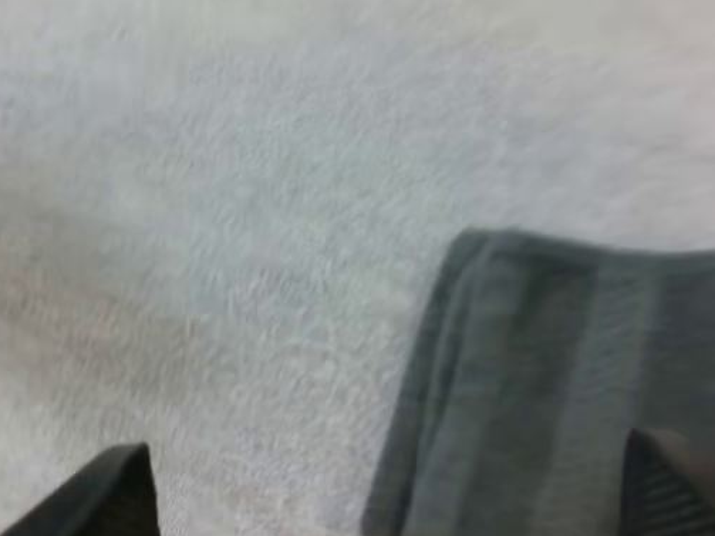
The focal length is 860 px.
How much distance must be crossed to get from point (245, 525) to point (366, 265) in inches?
5.30

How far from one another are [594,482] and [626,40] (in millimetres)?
204

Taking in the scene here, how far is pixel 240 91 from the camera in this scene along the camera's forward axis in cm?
48.7

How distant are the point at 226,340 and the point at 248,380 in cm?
2.6

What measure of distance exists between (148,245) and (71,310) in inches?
2.22

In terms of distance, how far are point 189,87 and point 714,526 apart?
453 millimetres

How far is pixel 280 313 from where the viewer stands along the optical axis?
1.400ft

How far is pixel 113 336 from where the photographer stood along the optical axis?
0.459m

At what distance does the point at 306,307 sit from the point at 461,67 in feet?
0.469

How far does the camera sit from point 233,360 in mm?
427

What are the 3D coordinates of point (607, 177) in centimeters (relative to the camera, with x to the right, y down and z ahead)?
(11.1, -4.0, 39.2)

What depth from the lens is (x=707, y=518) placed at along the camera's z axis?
9.1cm

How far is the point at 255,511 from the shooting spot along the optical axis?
0.393 metres

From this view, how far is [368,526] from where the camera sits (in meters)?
0.371

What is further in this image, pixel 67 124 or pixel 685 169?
pixel 67 124

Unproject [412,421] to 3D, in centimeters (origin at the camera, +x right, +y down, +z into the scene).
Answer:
(2.5, 6.8, 38.1)

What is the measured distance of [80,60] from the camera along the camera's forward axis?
544 millimetres

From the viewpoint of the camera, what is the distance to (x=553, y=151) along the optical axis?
1.332 ft

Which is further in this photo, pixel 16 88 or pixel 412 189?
pixel 16 88

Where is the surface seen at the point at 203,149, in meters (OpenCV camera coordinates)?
(-0.085, -0.065, 0.482)
